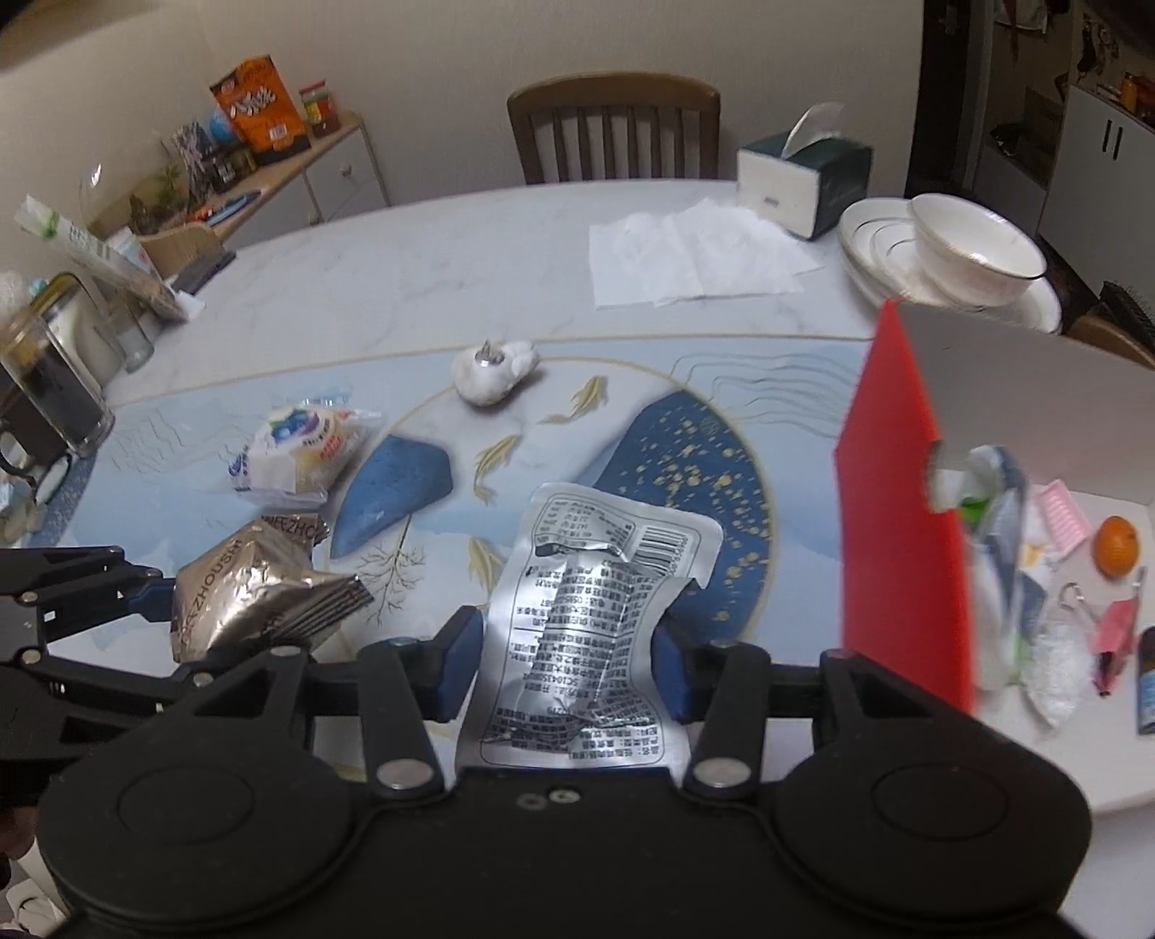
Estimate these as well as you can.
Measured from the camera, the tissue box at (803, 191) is 388 mm away.
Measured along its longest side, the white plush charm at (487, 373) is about 58 mm.
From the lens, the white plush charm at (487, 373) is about 328 mm away.
